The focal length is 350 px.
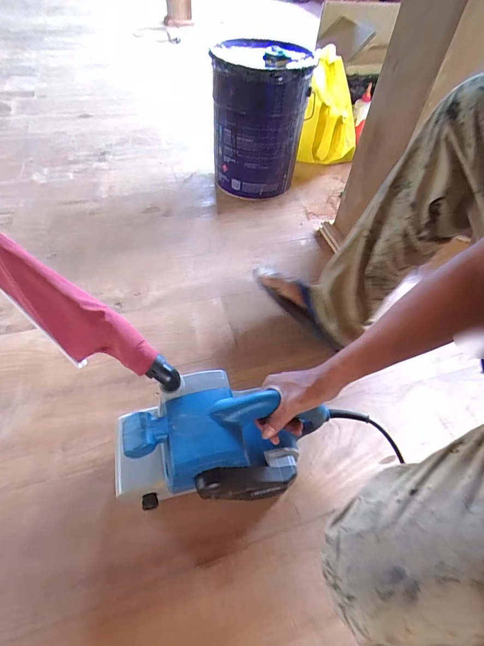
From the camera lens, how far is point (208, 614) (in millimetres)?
479

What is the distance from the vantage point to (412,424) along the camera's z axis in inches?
26.63

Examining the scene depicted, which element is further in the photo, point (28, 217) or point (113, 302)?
point (28, 217)

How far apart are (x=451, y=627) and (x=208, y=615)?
31.4cm

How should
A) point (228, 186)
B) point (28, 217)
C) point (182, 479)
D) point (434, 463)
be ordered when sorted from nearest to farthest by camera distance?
point (434, 463) → point (182, 479) → point (28, 217) → point (228, 186)

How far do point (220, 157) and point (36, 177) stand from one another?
602mm

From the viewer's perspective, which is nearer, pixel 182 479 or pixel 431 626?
pixel 431 626

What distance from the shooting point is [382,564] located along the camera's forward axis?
336 millimetres

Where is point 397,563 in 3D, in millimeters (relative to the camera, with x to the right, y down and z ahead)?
(147, 227, 333)

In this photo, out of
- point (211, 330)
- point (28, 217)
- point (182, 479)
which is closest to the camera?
point (182, 479)

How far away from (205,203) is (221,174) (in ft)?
0.339

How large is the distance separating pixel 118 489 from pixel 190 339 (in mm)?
345

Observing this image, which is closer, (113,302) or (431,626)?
(431,626)

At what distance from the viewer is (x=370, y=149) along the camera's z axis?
818 millimetres

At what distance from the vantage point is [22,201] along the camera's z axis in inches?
40.84

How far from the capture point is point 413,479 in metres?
0.392

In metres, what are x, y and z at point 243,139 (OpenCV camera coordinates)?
(0.005, -0.524, 1.001)

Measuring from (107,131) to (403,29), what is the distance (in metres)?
1.092

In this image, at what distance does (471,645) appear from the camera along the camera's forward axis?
30.8cm

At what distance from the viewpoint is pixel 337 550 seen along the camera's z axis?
363 mm

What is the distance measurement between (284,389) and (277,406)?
1.06 inches

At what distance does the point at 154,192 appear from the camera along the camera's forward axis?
112.2 cm

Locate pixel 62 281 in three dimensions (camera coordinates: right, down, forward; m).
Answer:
(-0.235, -0.054, 0.460)
